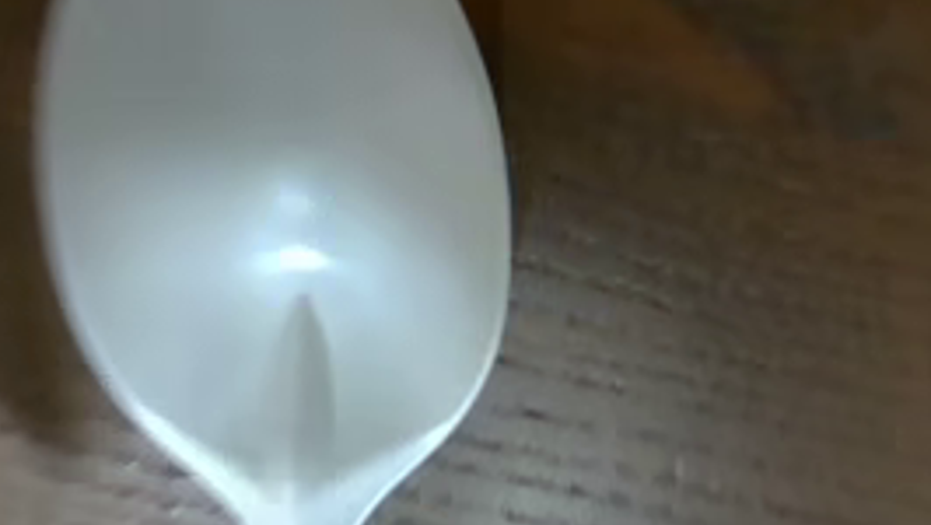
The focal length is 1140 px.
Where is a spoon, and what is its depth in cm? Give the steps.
Position in the image: (274, 180)
Edge pixels: (101, 380), (493, 363)
Span in pixels = sqrt((493 - 101)**2 + (380 - 363)**2) = 392 px
Real span ~ 3.4 cm
Depth = focal length * real span / span in pixels = 1140 * 3.4 / 392 = 9.9 cm
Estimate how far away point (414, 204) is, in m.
0.094
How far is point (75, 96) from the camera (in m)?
0.090
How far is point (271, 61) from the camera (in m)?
0.089
